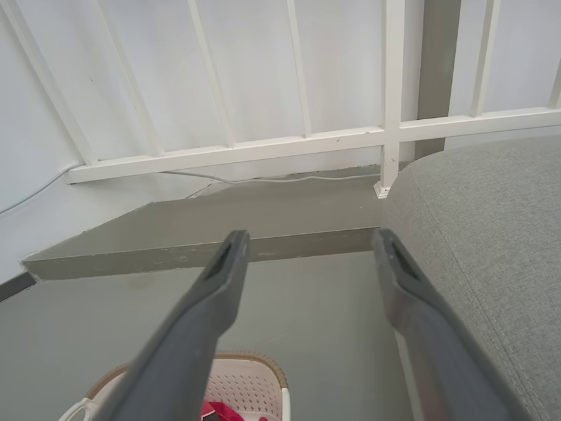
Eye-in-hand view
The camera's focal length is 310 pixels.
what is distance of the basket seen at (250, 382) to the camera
45.6cm
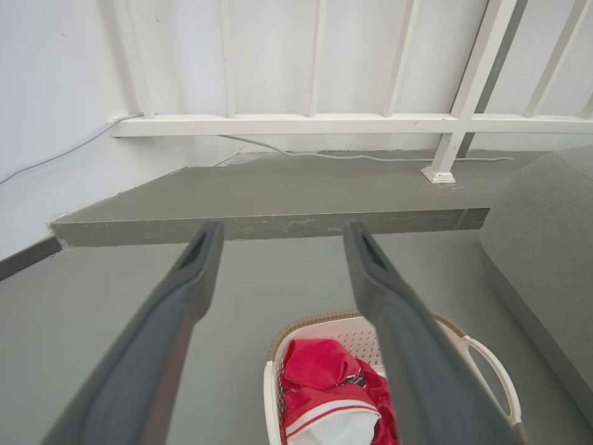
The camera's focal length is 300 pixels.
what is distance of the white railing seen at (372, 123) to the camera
74.8cm
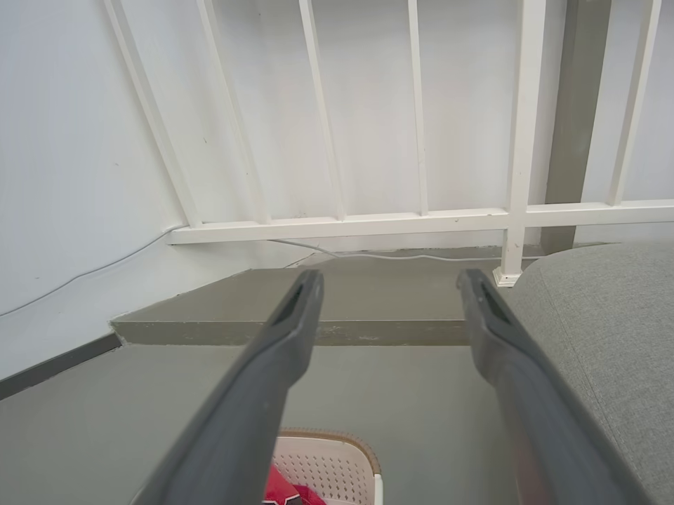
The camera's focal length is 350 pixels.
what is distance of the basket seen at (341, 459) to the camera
45.3cm
